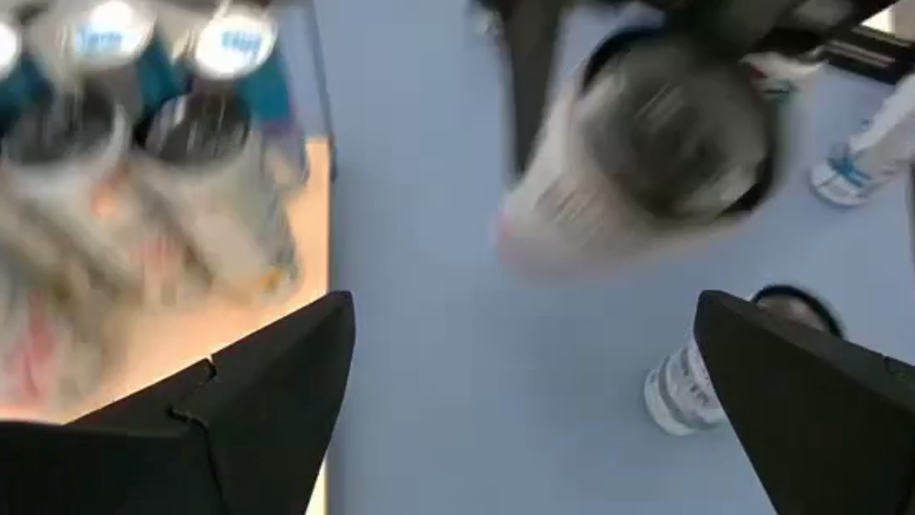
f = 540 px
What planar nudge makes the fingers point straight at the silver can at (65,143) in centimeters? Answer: left by 20.7 cm and up by 0.4 cm
